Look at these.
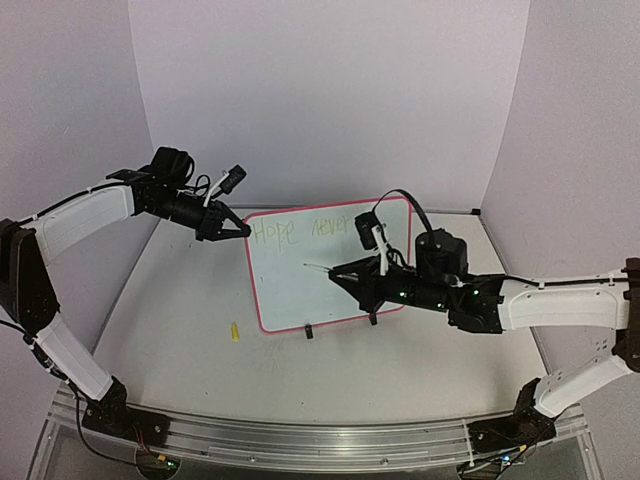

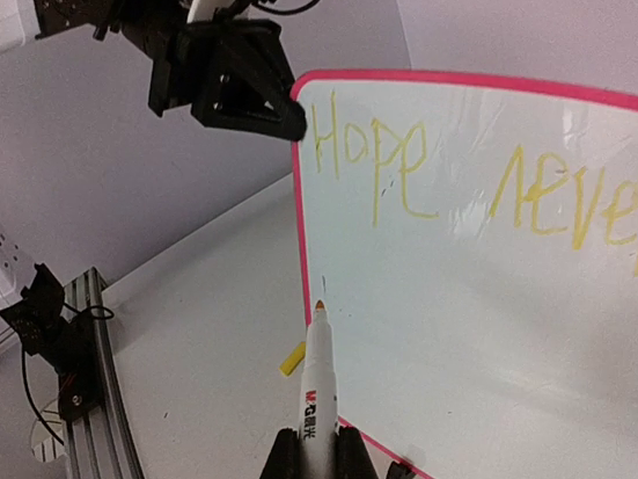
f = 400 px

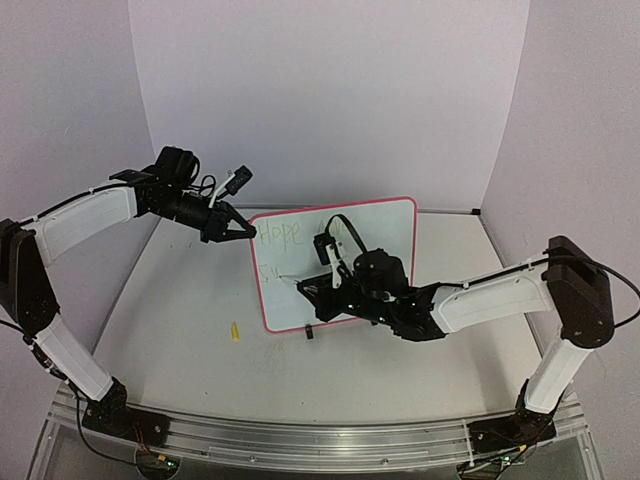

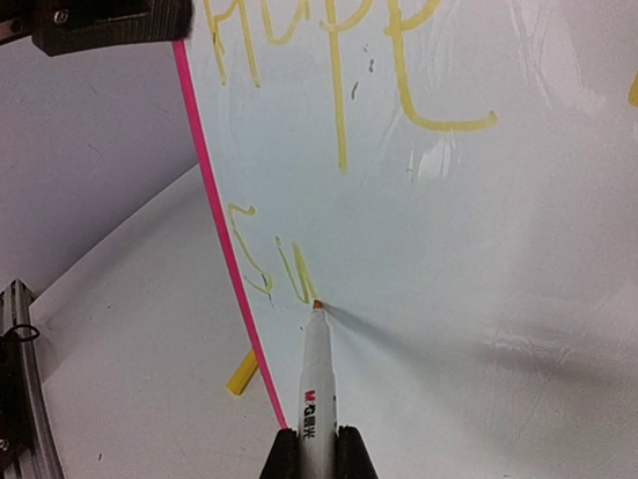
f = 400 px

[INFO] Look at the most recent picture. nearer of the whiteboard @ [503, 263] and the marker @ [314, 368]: whiteboard
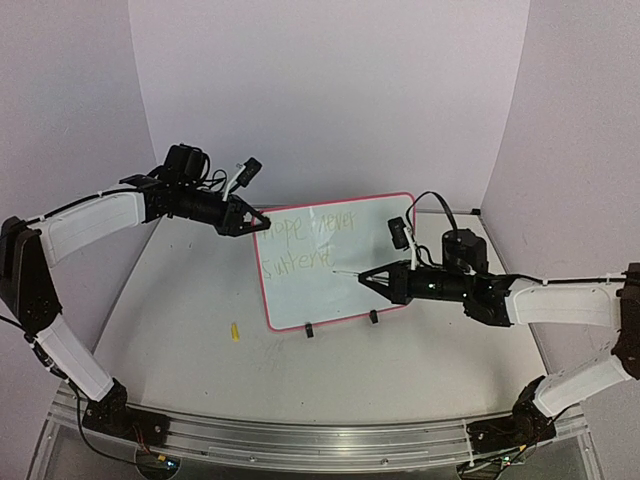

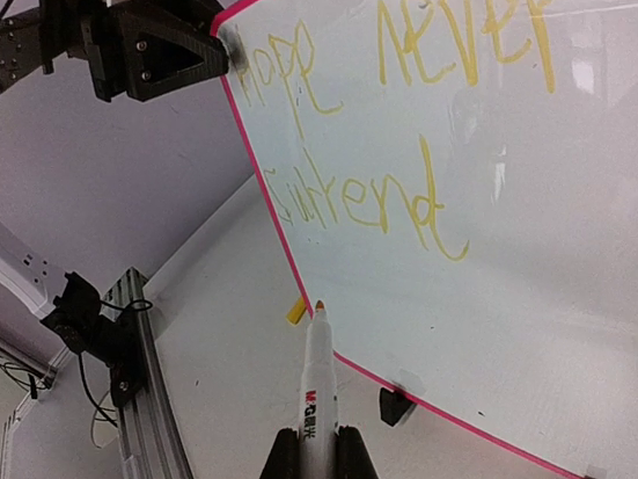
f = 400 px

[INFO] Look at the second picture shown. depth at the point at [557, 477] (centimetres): 18.1
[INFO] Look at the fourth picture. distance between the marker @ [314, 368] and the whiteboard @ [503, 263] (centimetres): 6.3
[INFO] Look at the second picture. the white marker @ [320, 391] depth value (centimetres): 10.6
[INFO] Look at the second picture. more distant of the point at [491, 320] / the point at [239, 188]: point at [239, 188]
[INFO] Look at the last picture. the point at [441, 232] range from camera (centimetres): 17.1
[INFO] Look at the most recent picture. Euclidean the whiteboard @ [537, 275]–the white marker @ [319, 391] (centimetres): 9.8
